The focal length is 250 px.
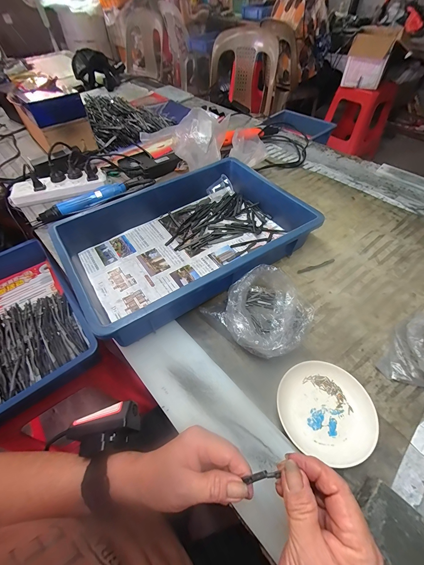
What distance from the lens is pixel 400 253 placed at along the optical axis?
493 mm

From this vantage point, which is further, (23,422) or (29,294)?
(29,294)

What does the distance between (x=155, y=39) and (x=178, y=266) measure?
2106mm

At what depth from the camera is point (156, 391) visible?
339mm

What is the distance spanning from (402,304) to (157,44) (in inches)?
90.75

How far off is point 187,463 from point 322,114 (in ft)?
8.148

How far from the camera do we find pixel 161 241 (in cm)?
51.8

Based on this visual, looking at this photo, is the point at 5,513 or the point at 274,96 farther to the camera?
the point at 274,96

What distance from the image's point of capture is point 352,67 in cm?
145.9

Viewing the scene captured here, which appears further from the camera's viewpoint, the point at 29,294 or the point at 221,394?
the point at 29,294

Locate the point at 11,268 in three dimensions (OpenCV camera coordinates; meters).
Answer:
(-0.560, -0.038, 0.687)

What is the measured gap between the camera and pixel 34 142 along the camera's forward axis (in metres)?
0.855

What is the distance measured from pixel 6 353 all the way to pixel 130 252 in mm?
316

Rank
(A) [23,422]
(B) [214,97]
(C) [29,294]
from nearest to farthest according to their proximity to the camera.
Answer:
(A) [23,422], (C) [29,294], (B) [214,97]

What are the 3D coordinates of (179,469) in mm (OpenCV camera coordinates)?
(-28, 164, 214)

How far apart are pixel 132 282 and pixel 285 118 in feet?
3.788

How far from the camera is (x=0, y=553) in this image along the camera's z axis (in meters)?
0.184

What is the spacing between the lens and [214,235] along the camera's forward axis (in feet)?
1.714

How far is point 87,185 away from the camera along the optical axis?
0.623 meters

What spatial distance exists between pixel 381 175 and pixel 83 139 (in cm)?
83.5

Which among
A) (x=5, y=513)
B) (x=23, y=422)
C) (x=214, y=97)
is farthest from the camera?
(x=214, y=97)

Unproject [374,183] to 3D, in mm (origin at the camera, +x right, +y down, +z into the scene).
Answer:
(418, -255, 633)

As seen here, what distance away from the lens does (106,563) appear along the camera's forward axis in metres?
0.213
